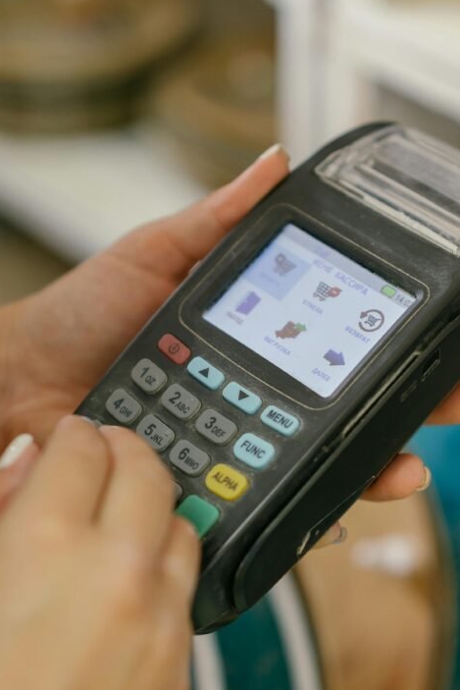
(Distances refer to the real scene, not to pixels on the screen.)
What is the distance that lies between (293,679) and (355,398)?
1.02 feet

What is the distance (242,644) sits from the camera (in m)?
0.74

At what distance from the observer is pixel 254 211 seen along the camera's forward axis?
0.56 meters

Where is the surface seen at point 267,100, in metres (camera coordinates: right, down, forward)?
(0.03, -0.21, 1.11)

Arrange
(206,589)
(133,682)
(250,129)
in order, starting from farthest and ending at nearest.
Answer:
(250,129) → (206,589) → (133,682)

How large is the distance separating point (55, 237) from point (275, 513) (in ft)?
2.44

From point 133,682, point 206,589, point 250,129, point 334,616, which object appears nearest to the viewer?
point 133,682

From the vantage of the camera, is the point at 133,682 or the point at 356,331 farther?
the point at 356,331

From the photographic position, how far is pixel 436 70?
32.4 inches

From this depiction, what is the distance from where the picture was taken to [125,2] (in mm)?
1233

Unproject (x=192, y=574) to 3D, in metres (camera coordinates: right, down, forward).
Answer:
(-0.01, 0.07, 0.41)

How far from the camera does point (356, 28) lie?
0.86 meters

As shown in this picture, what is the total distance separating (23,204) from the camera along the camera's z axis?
116cm

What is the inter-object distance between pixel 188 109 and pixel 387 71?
29 cm

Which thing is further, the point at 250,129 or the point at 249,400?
the point at 250,129

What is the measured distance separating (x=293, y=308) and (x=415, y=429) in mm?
70

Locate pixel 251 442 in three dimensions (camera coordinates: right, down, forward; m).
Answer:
(0.01, 0.04, 0.49)

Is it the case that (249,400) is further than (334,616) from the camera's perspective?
No

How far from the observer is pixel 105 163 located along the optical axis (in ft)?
3.84

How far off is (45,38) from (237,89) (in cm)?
19

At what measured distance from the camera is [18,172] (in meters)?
1.17

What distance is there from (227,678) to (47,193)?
0.54 metres

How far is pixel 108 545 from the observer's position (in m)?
0.39
